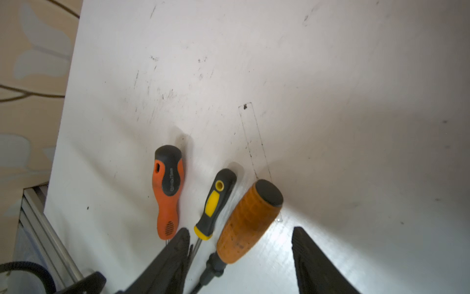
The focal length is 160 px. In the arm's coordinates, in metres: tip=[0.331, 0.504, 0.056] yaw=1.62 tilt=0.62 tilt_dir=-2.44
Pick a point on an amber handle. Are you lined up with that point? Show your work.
Amber handle: pixel (249, 221)
Going straight down, the gripper lands at: (247, 225)
Error right in the picture ≈ 0.001 m
Error up in the picture ≈ 0.003 m
Picture right, in the arm's axes = (cos(yaw), sin(yaw)) = (cos(1.62), sin(1.62)) = (-0.049, 0.999)
Picture up, in the arm's axes = (-sin(yaw), cos(yaw)) = (-0.999, -0.049)
Move = error right × picture right + error up × picture up = 0.001 × (-0.049, 0.999) + 0.003 × (-0.999, -0.049) = (-0.003, 0.001) m
New position = tip + move = (0.331, 0.504) + (-0.003, 0.001) = (0.328, 0.505) m
Length of the move = √((-0.003)² + 0.001²) = 0.003 m
Lined up (within 0.02 m)? 0.003 < 0.02, so yes
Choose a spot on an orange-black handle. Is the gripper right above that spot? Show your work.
Orange-black handle: pixel (167, 194)
Going straight down, the gripper lands at: (247, 225)
Error right in the picture ≈ -0.078 m
Error up in the picture ≈ 0.010 m
Picture right, in the arm's axes = (cos(yaw), sin(yaw)) = (cos(1.62), sin(1.62)) = (-0.049, 0.999)
Picture up, in the arm's axes = (-sin(yaw), cos(yaw)) = (-0.999, -0.049)
Move = error right × picture right + error up × picture up = -0.078 × (-0.049, 0.999) + 0.010 × (-0.999, -0.049) = (-0.006, -0.078) m
New position = tip + move = (0.331, 0.504) + (-0.006, -0.078) = (0.325, 0.426) m
Length of the move = √((-0.006)² + (-0.078)²) = 0.078 m
Lined up (within 0.02 m)? 0.078 ≥ 0.02, so no
